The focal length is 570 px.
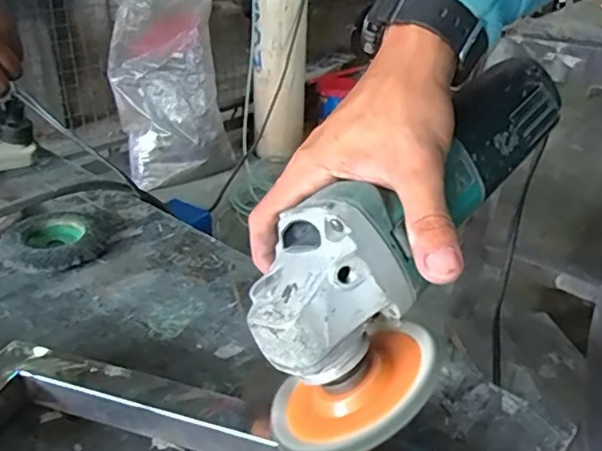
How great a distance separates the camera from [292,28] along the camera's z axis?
2.283 meters

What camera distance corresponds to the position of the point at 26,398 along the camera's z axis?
13.74 inches

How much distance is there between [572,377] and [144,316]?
1.018 meters

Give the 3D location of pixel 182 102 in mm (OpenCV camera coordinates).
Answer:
(-467, -483, 2231)

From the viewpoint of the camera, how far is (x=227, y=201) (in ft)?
6.783

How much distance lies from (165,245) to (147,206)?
3.23 inches

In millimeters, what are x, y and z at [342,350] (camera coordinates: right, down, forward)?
(20, 60, 275)

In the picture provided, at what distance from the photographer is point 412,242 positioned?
0.279 meters

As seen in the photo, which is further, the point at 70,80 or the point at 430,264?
the point at 70,80

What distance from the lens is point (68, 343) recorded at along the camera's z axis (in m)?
0.401

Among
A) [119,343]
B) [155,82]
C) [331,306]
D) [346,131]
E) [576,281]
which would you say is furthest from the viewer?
[155,82]

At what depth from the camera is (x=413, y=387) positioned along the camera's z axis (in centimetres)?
27.4

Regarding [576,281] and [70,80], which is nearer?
[576,281]

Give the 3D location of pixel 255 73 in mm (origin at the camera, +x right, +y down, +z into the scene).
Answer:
(-187, -622, 2342)

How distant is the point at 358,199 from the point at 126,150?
2.223 meters

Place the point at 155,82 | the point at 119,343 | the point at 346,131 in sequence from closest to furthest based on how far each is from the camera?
the point at 346,131 → the point at 119,343 → the point at 155,82

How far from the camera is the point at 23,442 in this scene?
0.331 m

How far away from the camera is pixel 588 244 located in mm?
1374

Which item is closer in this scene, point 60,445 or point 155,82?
point 60,445

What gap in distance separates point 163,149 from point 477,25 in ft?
6.683

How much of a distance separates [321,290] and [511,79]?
193mm

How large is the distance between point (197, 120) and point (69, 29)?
1.884 ft

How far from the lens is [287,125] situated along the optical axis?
8.094ft
